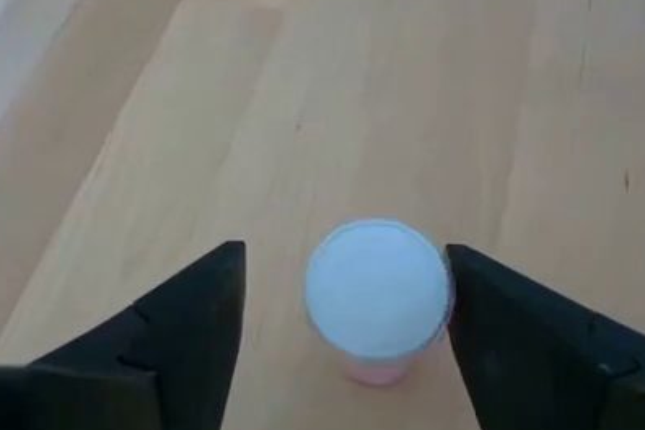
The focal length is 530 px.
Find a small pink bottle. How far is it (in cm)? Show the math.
Location: (378, 295)
Edges: (323, 240), (428, 345)
Size in pixels = √((428 - 323)² + (345 - 240)²) = 148 px
Physical size ≈ 2.7 cm
Distance = focal length · physical size / size in pixels = 530 · 2.7 / 148 = 9.7 cm
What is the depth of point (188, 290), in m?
0.08
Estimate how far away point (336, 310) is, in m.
0.10
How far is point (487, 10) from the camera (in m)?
0.20
